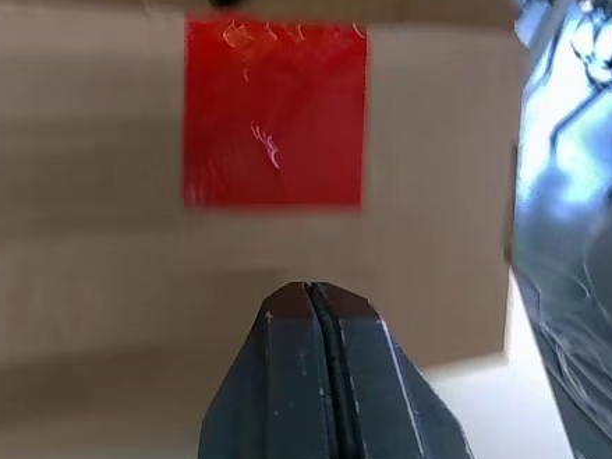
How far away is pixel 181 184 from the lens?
0.100 meters

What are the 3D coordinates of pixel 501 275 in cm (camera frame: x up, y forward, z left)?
(-1.1, 13.2, -4.6)

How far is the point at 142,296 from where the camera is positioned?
10.1 cm

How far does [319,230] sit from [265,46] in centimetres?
3.6

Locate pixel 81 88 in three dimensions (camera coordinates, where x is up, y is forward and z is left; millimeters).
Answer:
(24, 93, 38)

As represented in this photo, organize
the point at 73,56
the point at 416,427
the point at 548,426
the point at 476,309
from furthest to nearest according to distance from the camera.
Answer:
the point at 548,426 > the point at 476,309 > the point at 73,56 > the point at 416,427

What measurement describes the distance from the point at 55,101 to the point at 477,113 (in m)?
0.085

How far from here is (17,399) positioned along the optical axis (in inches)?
3.69

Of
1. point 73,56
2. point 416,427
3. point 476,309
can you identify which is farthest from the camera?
point 476,309

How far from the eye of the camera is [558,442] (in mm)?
190

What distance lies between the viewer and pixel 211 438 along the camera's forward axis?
63 mm

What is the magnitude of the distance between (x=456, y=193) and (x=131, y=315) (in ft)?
0.239

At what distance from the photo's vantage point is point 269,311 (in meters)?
0.077

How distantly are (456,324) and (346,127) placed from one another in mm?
55

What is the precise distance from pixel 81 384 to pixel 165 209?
36mm

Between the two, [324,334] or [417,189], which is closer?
[324,334]

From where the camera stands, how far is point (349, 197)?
0.112 m

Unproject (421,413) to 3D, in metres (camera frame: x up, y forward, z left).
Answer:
(-0.022, 0.064, -0.014)

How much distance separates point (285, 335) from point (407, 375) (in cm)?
1.6

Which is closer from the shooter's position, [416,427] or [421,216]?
[416,427]

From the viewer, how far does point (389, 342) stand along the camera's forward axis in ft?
0.238

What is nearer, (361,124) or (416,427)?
(416,427)

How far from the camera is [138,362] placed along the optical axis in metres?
0.101
